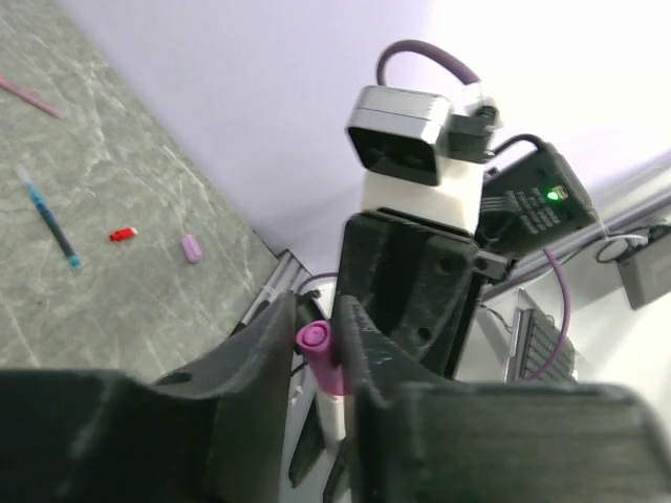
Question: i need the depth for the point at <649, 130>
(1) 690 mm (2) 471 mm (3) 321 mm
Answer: 1

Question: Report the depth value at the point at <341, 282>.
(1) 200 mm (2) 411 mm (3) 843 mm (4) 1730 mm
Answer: 1

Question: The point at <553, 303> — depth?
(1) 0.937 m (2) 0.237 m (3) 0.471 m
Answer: 1

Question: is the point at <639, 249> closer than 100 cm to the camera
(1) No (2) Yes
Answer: 2

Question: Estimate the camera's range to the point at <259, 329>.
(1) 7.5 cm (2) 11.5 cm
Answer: 2

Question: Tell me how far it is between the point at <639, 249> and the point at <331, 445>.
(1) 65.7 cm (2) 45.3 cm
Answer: 1

